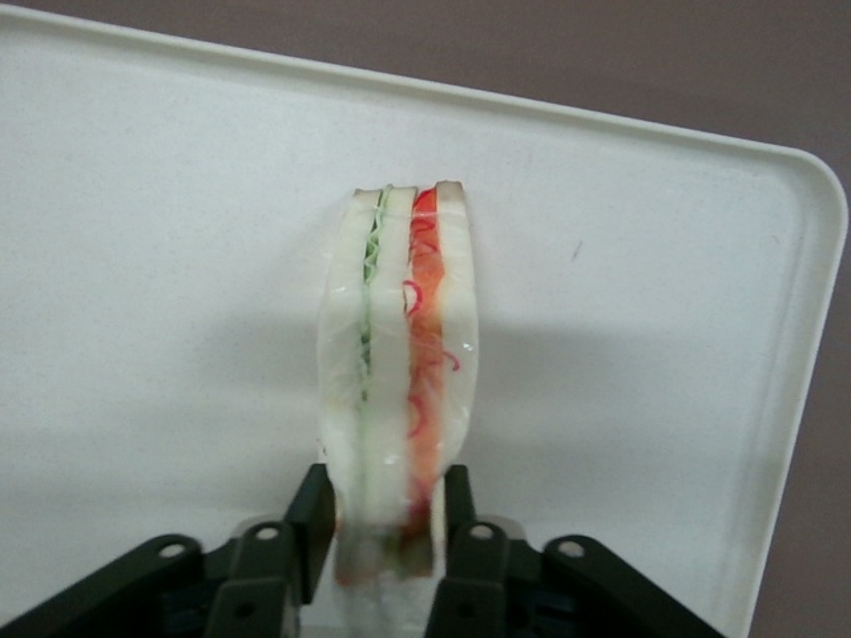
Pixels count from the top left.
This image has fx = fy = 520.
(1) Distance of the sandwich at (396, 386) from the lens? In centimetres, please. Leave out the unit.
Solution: 14.9
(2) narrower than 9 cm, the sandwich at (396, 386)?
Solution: Yes.
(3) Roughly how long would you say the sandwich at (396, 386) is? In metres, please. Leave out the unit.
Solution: 0.136
